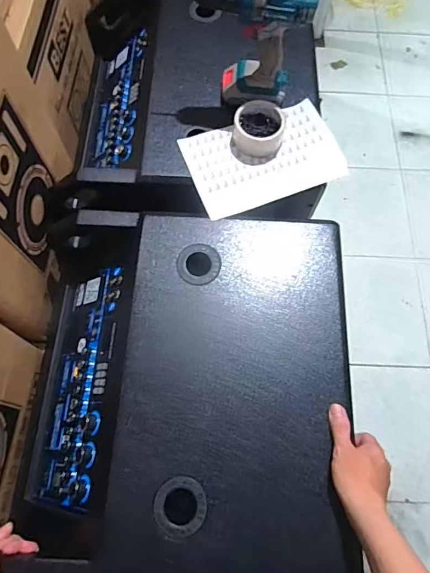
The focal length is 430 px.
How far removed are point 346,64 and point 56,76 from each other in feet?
4.70

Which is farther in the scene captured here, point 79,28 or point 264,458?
point 79,28

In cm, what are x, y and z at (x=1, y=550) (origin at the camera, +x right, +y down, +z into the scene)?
(-27.0, 33.0, 57.8)

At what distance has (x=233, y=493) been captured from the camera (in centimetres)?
57.8

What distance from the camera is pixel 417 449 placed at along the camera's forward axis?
1.42 metres

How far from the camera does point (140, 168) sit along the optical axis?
72.8 centimetres

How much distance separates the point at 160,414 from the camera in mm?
602

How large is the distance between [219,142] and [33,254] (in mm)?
399

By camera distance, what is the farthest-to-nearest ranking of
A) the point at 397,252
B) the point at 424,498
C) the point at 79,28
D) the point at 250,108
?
the point at 397,252
the point at 424,498
the point at 79,28
the point at 250,108

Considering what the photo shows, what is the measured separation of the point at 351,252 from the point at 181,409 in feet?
4.07

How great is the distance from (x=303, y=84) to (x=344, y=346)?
0.49 m

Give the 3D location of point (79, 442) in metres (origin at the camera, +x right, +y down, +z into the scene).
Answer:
(-0.203, 0.231, 0.669)

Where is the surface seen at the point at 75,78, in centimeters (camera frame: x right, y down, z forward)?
(-36.7, -55.0, 108.1)

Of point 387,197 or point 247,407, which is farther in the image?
point 387,197

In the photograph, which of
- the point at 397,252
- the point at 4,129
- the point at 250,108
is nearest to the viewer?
the point at 4,129

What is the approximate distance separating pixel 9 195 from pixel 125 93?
1.170 ft

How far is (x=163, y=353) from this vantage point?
626mm

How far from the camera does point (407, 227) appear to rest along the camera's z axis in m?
1.60

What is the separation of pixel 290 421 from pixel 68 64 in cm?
97.9

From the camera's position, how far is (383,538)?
0.48m

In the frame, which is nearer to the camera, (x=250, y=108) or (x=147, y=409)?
(x=147, y=409)

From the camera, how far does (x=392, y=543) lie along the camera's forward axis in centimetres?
47.4

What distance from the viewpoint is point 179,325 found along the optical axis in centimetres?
64.0
